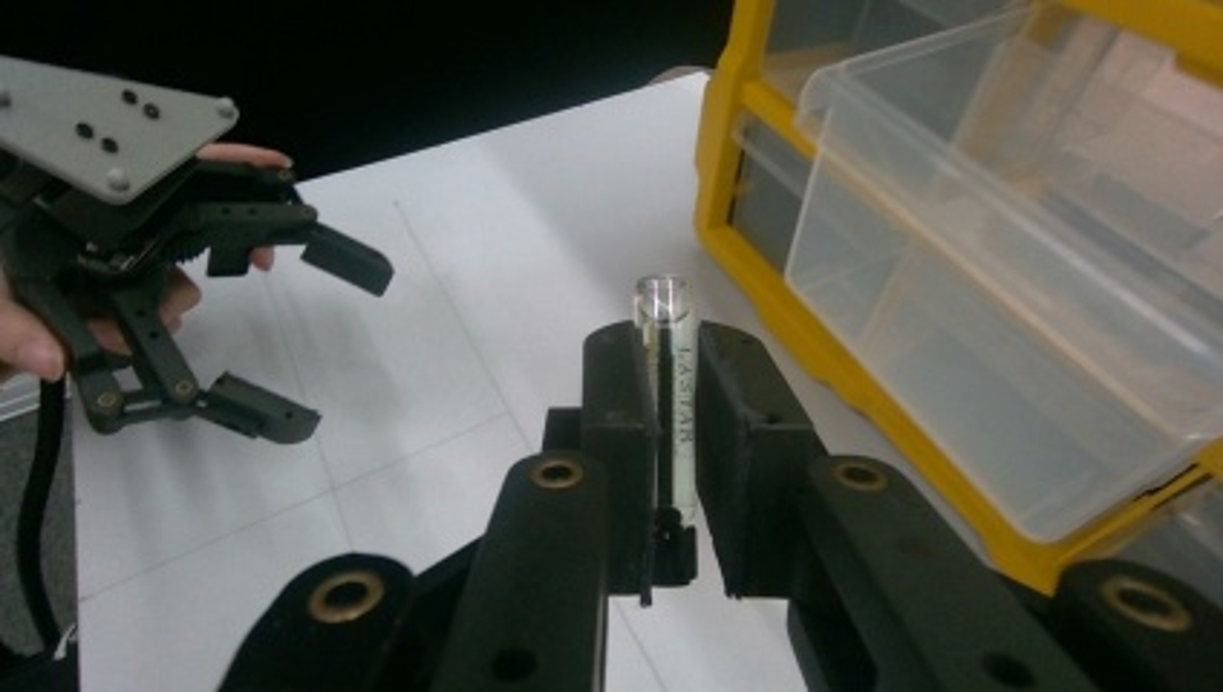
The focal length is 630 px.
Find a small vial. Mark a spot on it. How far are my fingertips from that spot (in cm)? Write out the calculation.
Where the fingertips would meet: pixel (660, 381), depth ≈ 11.2 cm
Small vial: pixel (664, 309), depth ≈ 8.8 cm
Forward = object depth − fingertip depth = 8.8 − 11.2 = -2.4 cm
Right of the fingertips ≈ -0.1 cm
Down from the fingertips ≈ -1.2 cm
Straight-line distance = √(forward² + right² + down²) = √((-2.4)² + (-0.1)² + (-1.2)²) = 2.7 cm
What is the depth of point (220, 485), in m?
0.30
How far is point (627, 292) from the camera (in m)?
0.39
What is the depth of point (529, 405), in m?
0.33
